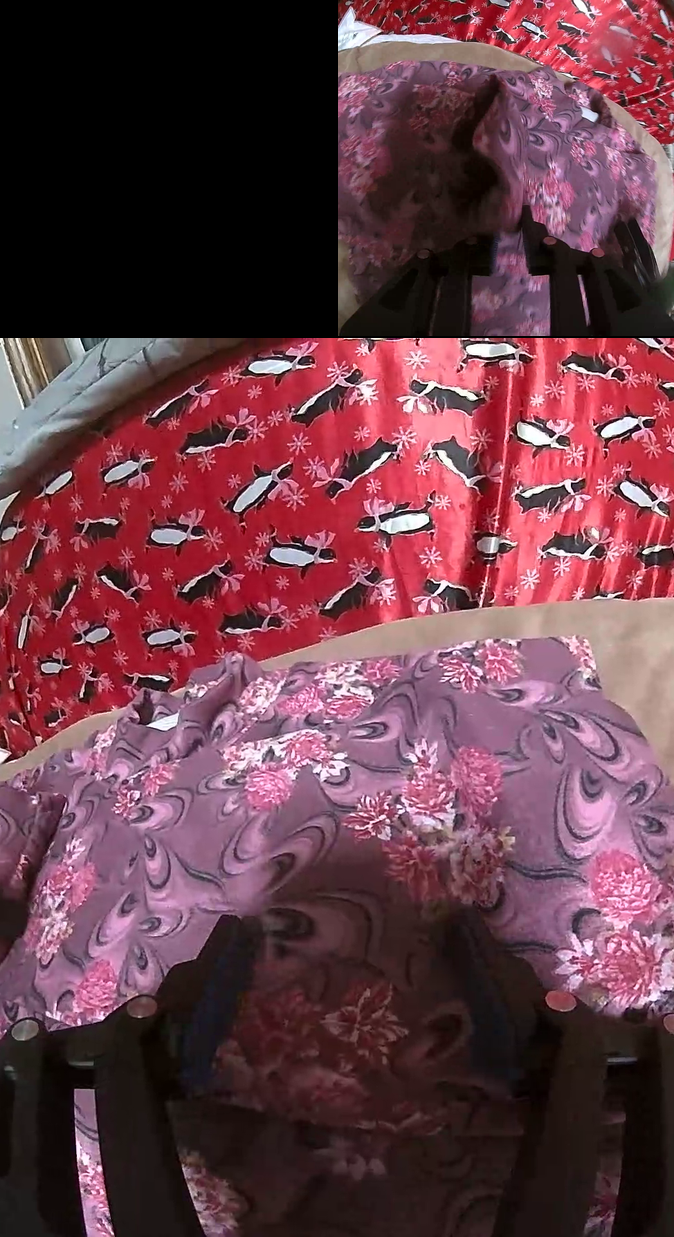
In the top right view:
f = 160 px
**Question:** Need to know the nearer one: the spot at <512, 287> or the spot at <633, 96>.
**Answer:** The spot at <512, 287>

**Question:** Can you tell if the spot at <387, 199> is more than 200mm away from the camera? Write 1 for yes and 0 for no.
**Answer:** 0

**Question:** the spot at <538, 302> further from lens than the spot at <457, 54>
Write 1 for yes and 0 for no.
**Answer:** 0

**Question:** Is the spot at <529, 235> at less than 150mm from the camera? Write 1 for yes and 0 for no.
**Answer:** 1

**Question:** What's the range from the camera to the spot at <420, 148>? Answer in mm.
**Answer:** 115mm

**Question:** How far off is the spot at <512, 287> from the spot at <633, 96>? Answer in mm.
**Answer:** 392mm

